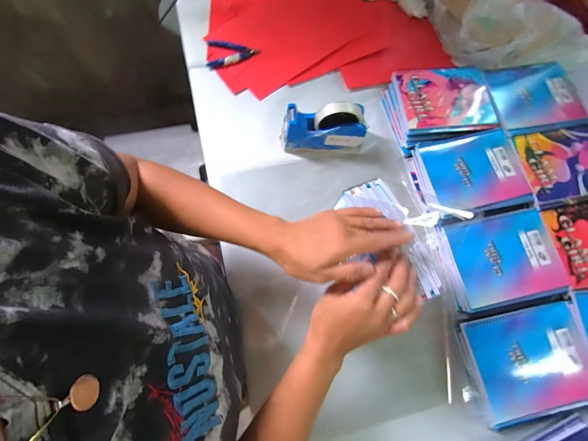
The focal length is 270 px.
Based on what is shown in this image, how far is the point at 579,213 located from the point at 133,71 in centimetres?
134.2

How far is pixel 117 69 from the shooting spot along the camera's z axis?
0.968 m

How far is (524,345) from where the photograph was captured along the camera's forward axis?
1.508 ft

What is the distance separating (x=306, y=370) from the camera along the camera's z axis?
0.959 ft

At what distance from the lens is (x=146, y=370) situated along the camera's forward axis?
200 mm

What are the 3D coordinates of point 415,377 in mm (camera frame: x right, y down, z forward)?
(203, 263, 456)

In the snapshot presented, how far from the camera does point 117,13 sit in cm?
81.0

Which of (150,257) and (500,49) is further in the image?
(500,49)

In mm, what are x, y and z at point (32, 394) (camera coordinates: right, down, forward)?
(-124, 83, 129)

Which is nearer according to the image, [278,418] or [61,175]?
[61,175]

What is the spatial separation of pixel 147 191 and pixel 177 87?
98.3cm

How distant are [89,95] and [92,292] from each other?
118.6 centimetres

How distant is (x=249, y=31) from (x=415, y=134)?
443 millimetres

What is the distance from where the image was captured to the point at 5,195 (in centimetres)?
15.7

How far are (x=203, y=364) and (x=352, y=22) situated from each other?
2.512 ft

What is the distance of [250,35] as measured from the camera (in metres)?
0.626

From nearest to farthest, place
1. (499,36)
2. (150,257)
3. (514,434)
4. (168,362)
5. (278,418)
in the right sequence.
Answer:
(168,362), (150,257), (278,418), (514,434), (499,36)

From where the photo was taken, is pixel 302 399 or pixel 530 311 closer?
pixel 302 399

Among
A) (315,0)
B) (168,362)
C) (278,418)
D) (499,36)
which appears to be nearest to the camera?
(168,362)

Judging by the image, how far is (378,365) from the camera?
18.61 inches

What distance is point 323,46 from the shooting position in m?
0.630

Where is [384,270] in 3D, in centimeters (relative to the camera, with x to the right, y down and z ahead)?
(9.7, 5.4, 29.3)

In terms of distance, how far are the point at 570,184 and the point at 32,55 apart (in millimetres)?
1481
